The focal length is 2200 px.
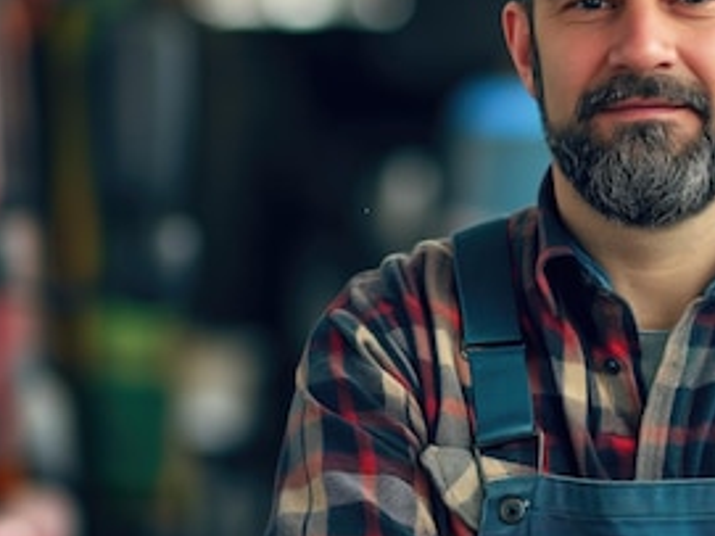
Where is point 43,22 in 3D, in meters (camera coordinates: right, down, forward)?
(-1.09, -0.85, 7.74)

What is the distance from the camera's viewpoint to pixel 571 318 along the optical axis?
77.6 inches

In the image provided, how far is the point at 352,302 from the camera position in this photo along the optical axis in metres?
2.05

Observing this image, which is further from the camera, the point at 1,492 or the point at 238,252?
the point at 238,252

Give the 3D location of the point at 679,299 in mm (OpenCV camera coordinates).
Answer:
(289, 28, 1970)

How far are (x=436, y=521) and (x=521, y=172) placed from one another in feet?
41.2

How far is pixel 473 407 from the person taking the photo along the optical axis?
6.32 feet

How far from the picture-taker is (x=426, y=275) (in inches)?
80.1

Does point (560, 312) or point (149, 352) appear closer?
point (560, 312)

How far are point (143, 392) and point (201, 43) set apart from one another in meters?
5.38

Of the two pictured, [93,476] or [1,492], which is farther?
[93,476]

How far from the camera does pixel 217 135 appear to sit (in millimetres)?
14124

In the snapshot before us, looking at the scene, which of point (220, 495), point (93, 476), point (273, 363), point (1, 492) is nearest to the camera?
point (1, 492)

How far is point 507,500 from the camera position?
1.89 m

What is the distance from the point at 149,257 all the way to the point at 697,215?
669cm

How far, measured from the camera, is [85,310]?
831 cm

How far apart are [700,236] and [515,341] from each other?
0.19 metres

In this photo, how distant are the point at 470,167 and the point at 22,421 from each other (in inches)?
377

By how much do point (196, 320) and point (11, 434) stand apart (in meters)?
8.32

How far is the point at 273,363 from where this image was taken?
46.0ft

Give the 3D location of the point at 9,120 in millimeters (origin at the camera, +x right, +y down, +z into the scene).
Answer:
(-917, -389, 5864)

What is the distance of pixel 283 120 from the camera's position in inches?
636

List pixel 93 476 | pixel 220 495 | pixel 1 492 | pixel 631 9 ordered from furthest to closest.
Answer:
pixel 220 495 > pixel 93 476 > pixel 1 492 > pixel 631 9
